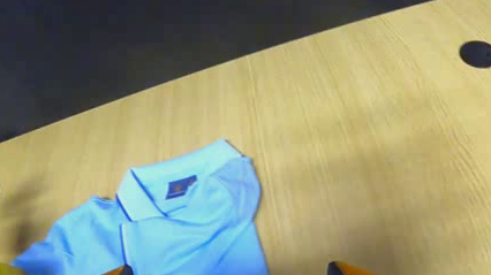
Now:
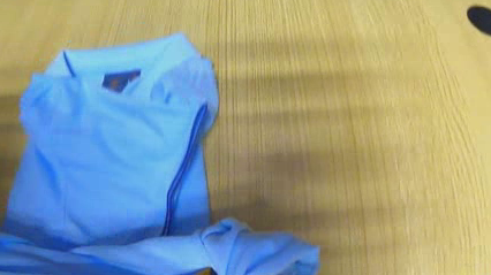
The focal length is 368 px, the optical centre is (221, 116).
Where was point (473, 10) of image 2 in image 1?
[464, 48]
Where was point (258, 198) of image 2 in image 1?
[306, 260]
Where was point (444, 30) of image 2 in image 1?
[440, 76]
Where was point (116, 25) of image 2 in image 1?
[169, 139]
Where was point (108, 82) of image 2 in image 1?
[173, 189]
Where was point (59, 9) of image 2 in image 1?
[118, 131]
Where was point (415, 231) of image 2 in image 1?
[442, 261]
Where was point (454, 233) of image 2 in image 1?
[478, 254]
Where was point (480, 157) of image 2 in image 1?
out of view
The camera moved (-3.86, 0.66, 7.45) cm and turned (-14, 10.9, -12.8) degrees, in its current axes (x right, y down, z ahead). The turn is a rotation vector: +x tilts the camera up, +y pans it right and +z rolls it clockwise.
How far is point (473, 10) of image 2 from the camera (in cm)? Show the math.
Match in image 1: (464, 48)
Lens distortion: too large to triangulate
Estimated depth ≈ 35.6 cm
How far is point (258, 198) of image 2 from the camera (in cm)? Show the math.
Match in image 1: (306, 260)
Lens distortion: too large to triangulate
Estimated depth ≈ 27.2 cm
